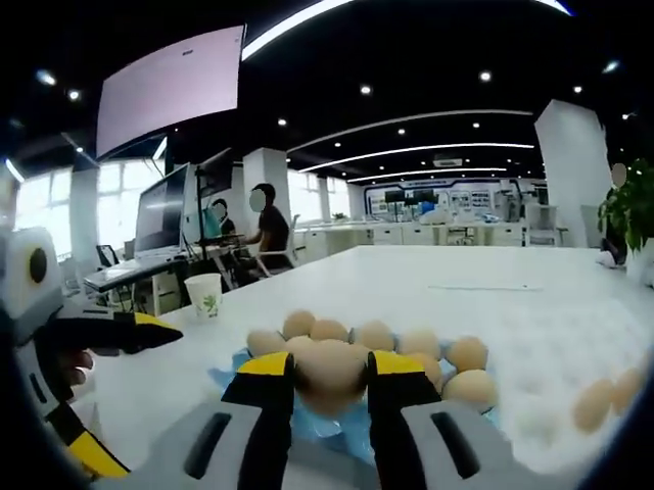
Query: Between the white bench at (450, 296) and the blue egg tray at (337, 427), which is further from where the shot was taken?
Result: white bench
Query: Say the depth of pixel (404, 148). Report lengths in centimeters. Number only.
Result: 457
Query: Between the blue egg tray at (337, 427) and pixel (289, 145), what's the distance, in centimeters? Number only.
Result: 509
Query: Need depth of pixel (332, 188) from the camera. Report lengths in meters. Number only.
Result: 5.65
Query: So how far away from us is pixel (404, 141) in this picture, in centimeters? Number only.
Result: 447
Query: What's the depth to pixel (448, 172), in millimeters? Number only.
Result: 5038
